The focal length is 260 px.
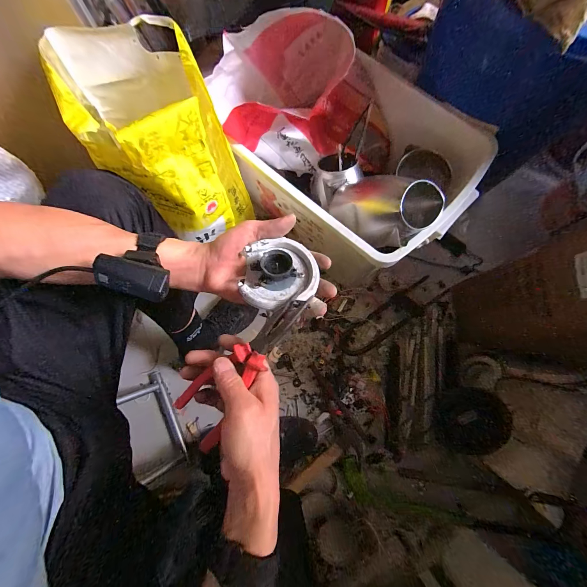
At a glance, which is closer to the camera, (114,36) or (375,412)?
(114,36)

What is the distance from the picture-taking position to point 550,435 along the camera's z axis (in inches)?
22.03

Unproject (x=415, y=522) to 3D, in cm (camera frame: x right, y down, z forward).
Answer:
(27.1, 50.8, 58.1)

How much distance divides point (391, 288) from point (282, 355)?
372 millimetres

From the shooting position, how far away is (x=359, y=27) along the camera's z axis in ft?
2.504

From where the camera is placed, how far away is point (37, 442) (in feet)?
0.996

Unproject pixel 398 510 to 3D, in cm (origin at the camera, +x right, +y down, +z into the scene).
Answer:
(24.0, 49.4, 59.5)

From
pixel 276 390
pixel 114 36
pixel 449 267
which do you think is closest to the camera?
pixel 276 390

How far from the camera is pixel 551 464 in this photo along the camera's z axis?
538mm

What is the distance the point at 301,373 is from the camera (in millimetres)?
706

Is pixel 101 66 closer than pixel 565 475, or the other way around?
pixel 101 66

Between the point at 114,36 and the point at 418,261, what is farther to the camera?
the point at 418,261

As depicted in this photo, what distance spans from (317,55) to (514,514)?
3.343 ft

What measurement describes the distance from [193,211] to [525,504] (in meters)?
0.845

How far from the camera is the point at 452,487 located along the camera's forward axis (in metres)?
0.581

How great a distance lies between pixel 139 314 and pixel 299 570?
680 millimetres

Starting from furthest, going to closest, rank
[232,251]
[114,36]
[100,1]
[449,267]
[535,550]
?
1. [449,267]
2. [100,1]
3. [535,550]
4. [114,36]
5. [232,251]

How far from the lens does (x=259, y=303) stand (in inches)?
11.45

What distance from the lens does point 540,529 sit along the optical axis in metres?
0.508

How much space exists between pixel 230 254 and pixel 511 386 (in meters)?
0.699

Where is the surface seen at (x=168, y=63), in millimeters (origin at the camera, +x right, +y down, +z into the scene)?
(-195, -359, 408)

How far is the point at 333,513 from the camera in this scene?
58.9 cm

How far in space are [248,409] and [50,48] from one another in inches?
21.02
